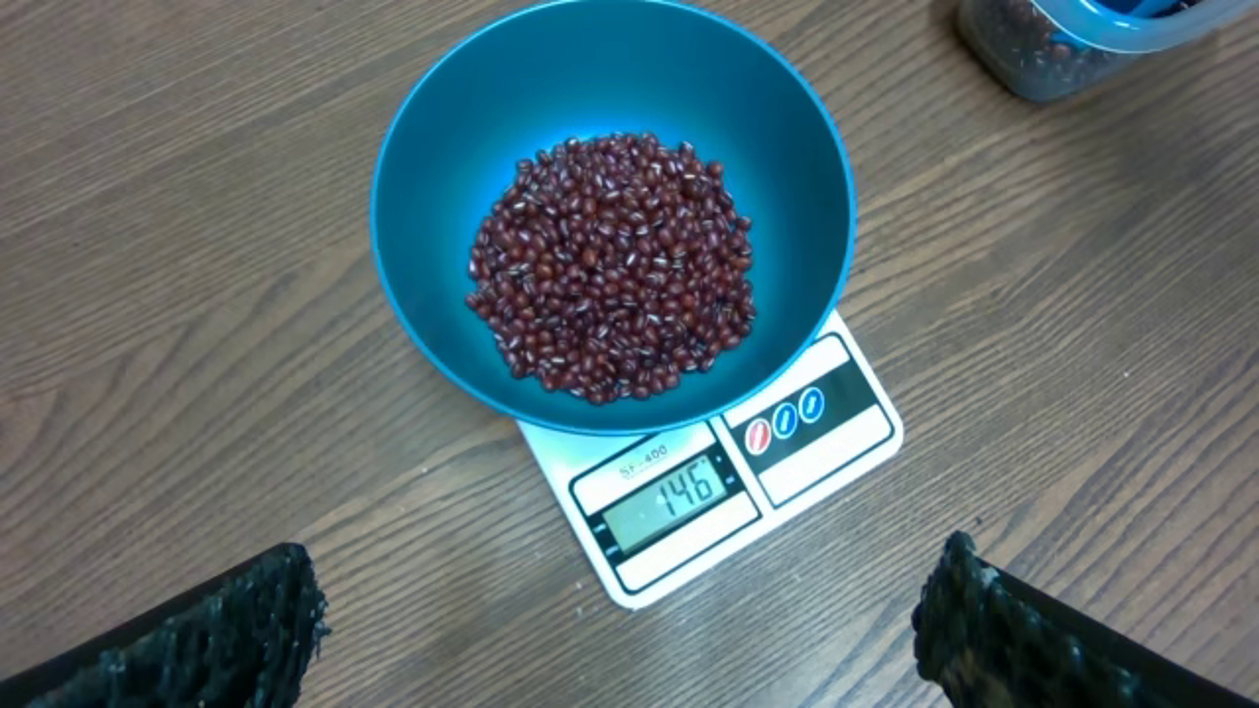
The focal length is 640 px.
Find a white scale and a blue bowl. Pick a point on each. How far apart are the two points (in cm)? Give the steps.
White scale: at (675, 494), depth: about 27.9 cm
Blue bowl: at (597, 67), depth: about 26.8 cm
Gap in the image plane: about 18.5 cm
Depth gap = 27.9 - 26.8 = 1.1 cm
Total distance = sqrt(gap in the image plane^2 + depth gap^2) = sqrt(18.5^2 + 1.1^2) = 18.5 cm
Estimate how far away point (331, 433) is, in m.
0.30
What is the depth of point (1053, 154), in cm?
34.8
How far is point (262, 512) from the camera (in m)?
0.29
